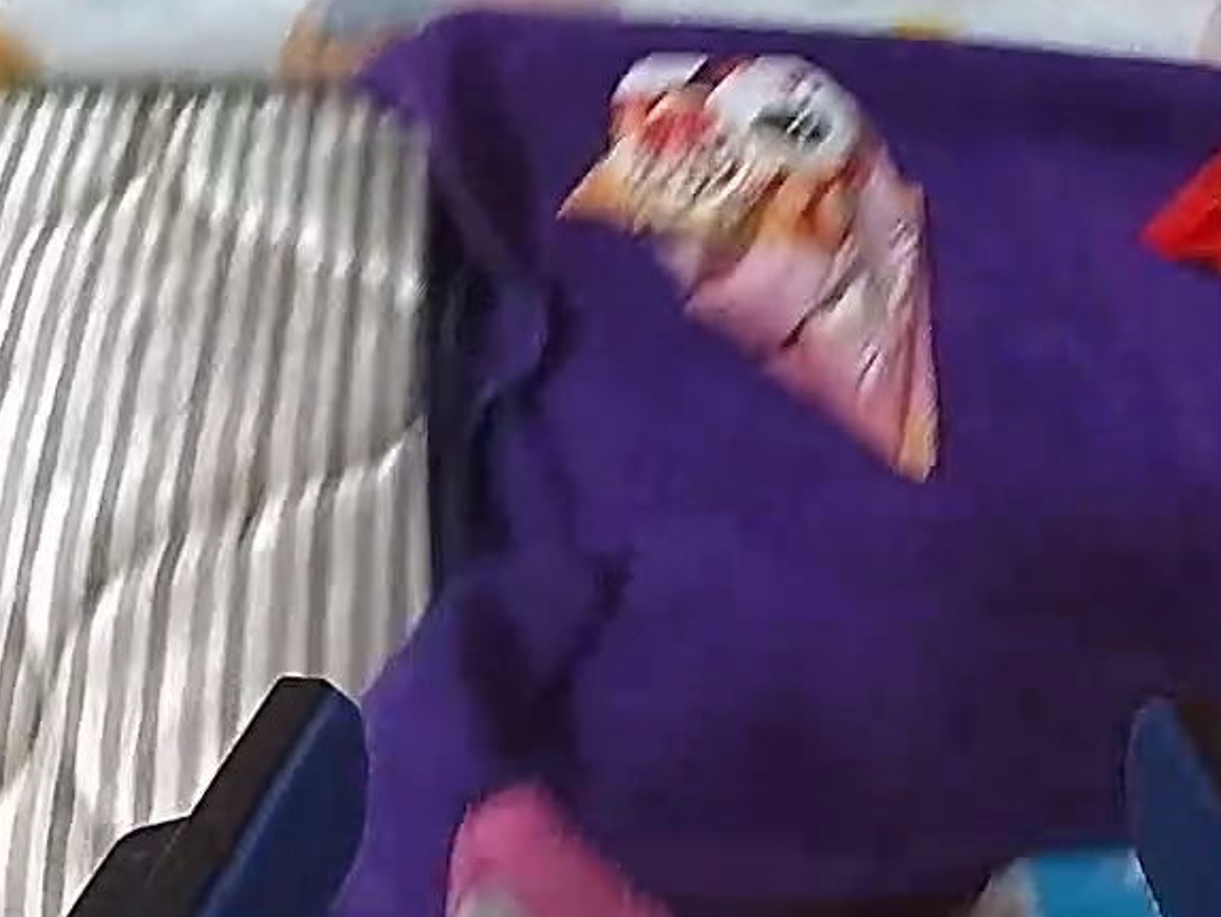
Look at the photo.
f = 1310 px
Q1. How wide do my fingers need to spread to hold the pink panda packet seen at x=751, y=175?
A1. 2 in

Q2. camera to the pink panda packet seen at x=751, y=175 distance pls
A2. 10 in

